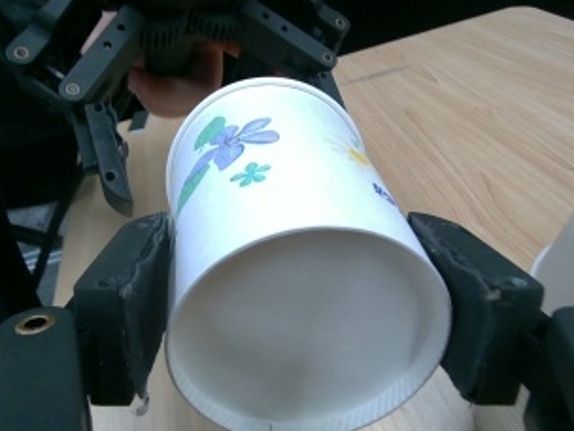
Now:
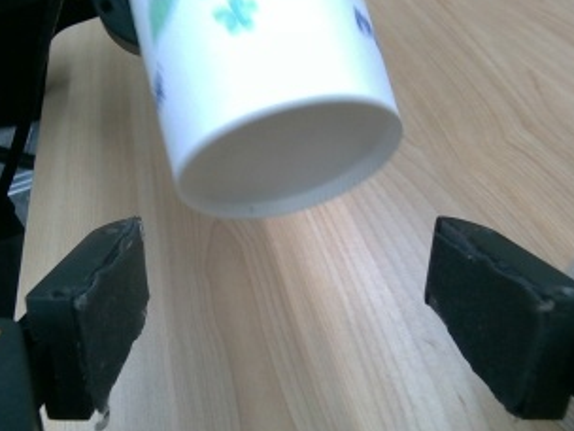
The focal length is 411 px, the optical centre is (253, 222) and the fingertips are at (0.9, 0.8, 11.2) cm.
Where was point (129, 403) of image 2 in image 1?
out of view
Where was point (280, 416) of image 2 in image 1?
out of view
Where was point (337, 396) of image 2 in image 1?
out of view
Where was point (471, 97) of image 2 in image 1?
[435, 196]
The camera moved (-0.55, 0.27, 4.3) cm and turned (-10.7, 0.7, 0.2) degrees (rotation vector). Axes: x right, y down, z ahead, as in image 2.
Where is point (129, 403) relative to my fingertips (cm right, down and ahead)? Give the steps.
In image 1: out of view, so can't triangulate
Depth by eye: about 19.2 cm
Right of the camera = (x - centre x) * depth / focal length = (129 - 253) * 19.2 / 411 = -5.8 cm
Down from the camera = (y - centre y) * depth / focal length = (403 - 222) * 19.2 / 411 = 8.5 cm
Offset = (right, down, depth) - fingertips = (-5.8, 8.5, 19.2) - (0.9, 0.8, 11.2) = (-6.7, 7.7, 8.0) cm
If I closed now, would that point be between the fingertips? no
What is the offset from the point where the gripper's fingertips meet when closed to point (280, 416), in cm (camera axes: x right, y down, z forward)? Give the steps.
In image 1: out of view, so can't triangulate
Depth by eye: about 17.6 cm
Right of the camera = (x - centre x) * depth / focal length = (280 - 253) * 17.6 / 411 = 1.2 cm
Down from the camera = (y - centre y) * depth / focal length = (416 - 222) * 17.6 / 411 = 8.3 cm
Offset = (right, down, depth) - fingertips = (1.2, 8.3, 17.6) - (0.9, 0.8, 11.2) = (0.3, 7.5, 6.4) cm
If I closed now, would that point be between the fingertips? no
